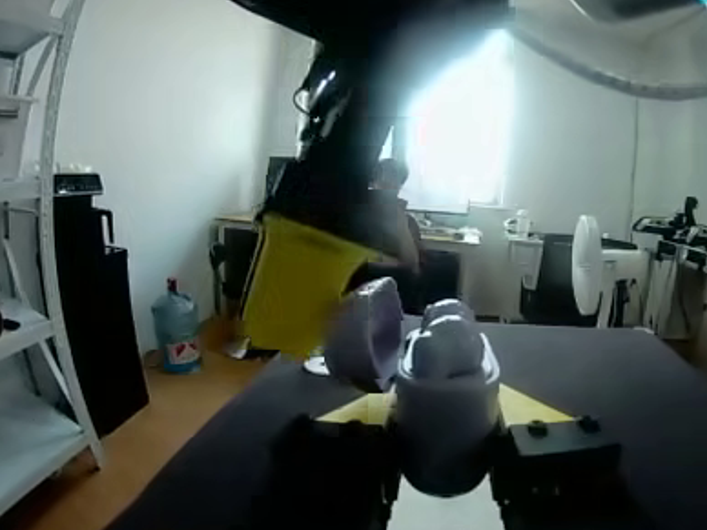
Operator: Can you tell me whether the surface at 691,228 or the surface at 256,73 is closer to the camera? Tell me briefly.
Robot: The surface at 691,228, it seems.
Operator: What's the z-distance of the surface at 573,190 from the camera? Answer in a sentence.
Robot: The surface at 573,190 sits about 8.2 ft away.
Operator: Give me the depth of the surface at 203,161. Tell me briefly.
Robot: Somewhere near 7.7 ft.
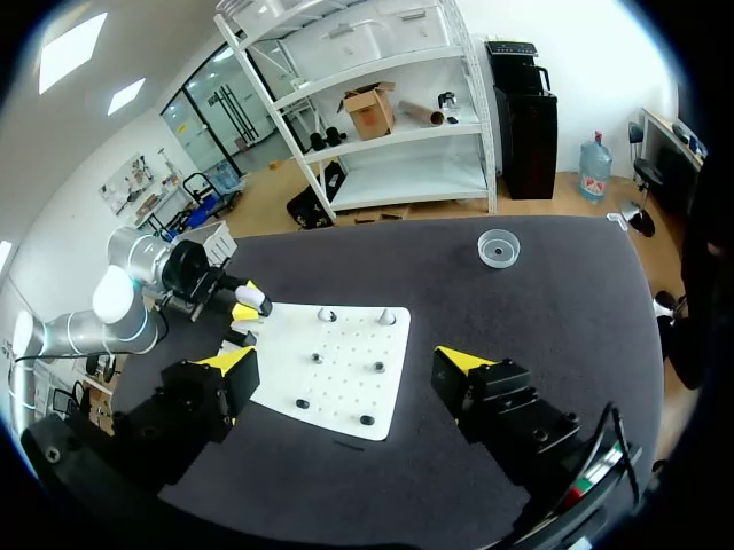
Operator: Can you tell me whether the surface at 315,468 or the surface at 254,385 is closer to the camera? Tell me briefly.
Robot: The surface at 254,385, it seems.
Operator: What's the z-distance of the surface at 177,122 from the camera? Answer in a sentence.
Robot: The surface at 177,122 sits about 10.1 ft away.
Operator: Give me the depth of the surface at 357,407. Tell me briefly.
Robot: Somewhere near 0.8 ft.
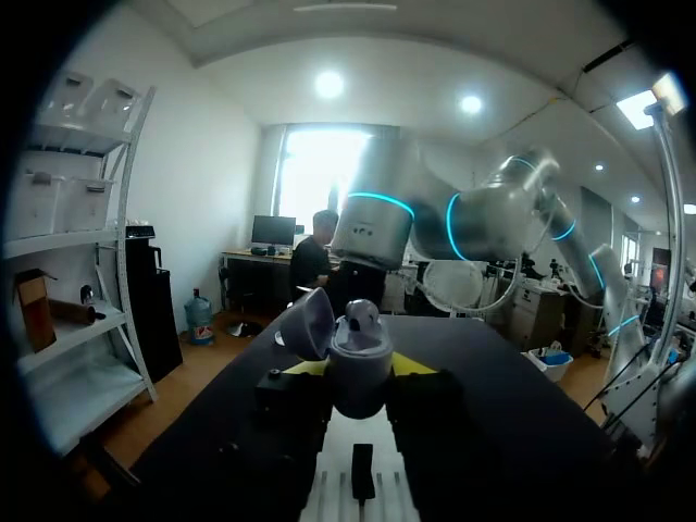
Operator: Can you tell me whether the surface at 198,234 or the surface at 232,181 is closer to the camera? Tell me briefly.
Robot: The surface at 198,234, it seems.
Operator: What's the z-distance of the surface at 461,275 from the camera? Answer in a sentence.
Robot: The surface at 461,275 sits about 4.0 ft away.
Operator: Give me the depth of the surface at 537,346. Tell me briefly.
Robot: Somewhere near 4.6 ft.
